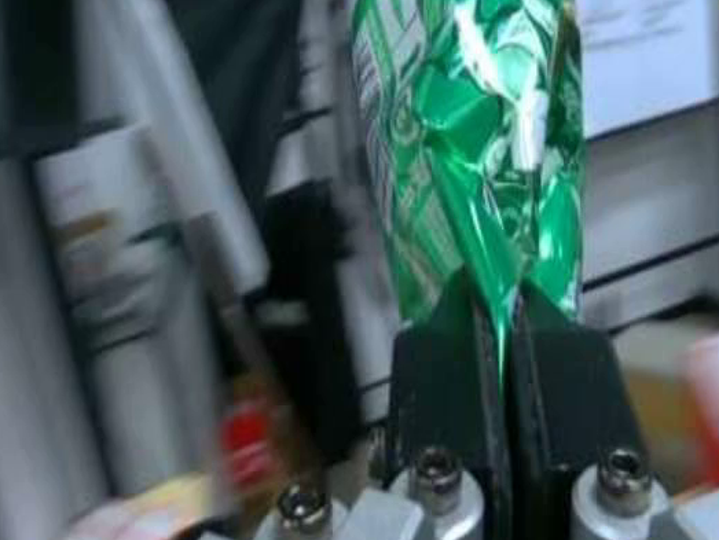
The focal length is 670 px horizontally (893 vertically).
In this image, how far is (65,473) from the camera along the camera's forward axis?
116.0 centimetres

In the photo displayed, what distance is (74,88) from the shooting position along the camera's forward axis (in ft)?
3.218

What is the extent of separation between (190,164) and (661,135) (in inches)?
92.35

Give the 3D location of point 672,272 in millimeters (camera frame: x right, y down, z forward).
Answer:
(1416, 9, 2866)

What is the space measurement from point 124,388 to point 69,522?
51.3 cm

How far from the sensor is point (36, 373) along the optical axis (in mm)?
1089

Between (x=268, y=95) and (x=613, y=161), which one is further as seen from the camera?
(x=613, y=161)

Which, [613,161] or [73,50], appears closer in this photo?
[73,50]

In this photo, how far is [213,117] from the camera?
1.077 meters

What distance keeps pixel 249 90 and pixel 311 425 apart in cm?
149.8

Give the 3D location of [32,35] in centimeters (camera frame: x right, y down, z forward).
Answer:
(-39.3, -21.4, 86.0)

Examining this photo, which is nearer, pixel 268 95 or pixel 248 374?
pixel 268 95

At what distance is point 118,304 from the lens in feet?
5.635

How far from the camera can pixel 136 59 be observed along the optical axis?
1.023m

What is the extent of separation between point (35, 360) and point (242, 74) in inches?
18.22

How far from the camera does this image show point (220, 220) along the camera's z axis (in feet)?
3.481

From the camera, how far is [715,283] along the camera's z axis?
289.9 centimetres

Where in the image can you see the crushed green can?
[470, 110]
